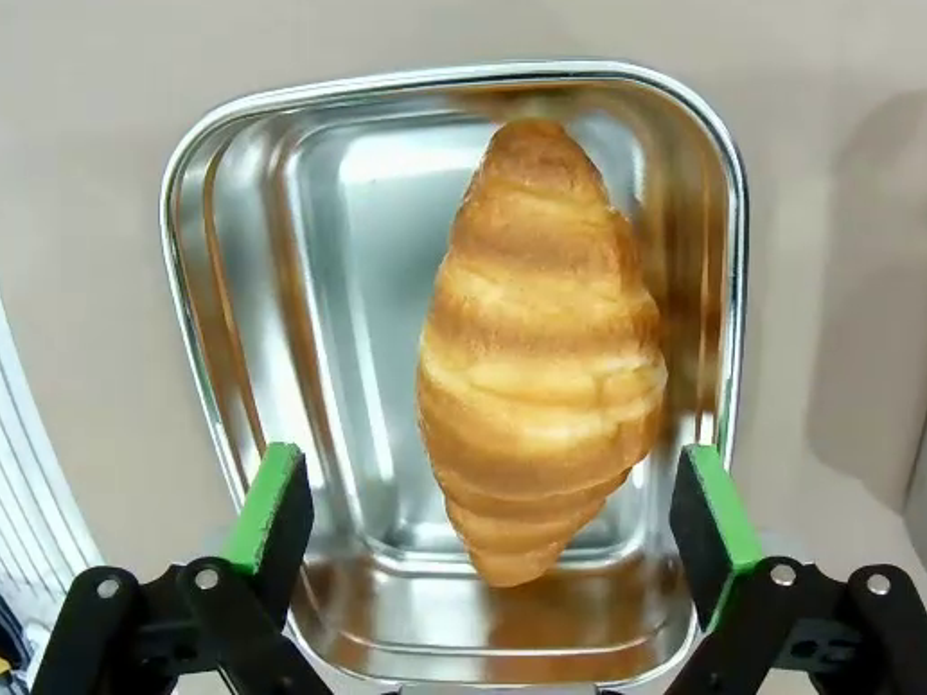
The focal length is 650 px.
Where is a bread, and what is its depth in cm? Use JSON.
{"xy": [541, 354], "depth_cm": 15.1}
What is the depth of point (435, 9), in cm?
16.9
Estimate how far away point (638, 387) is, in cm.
15.9
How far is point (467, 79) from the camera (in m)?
0.12
